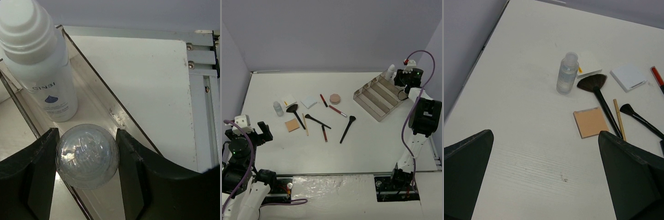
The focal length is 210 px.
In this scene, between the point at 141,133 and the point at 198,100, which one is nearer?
the point at 141,133

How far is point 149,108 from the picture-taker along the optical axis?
0.839 ft

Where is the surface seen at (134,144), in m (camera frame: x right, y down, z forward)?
(0.012, 0.018, 0.109)

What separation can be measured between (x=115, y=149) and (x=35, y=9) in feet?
0.294

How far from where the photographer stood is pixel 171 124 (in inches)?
9.94

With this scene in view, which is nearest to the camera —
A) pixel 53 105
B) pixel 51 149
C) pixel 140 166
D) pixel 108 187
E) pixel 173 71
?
pixel 140 166

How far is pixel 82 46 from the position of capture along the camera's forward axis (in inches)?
10.74

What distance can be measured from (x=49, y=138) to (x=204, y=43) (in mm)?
282

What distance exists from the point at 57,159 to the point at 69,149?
0.013 m

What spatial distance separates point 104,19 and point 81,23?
1.36 inches

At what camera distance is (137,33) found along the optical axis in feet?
0.988

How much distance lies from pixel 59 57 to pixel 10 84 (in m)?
0.120

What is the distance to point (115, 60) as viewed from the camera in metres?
0.270

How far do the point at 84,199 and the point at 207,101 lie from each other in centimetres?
19.9

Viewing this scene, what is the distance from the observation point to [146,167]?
79mm

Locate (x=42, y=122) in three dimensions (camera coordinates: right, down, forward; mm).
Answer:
(-80, 15, 237)

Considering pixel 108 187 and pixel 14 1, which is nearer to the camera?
pixel 14 1

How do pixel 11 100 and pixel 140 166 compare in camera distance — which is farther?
pixel 11 100

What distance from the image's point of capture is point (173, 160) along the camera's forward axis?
241 millimetres

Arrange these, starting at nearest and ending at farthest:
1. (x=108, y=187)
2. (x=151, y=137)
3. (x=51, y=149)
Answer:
(x=51, y=149)
(x=108, y=187)
(x=151, y=137)

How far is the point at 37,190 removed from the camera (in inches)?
3.44

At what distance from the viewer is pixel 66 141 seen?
115 mm

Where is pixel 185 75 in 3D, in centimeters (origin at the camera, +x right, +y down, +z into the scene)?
(9.6, -4.4, 27.3)
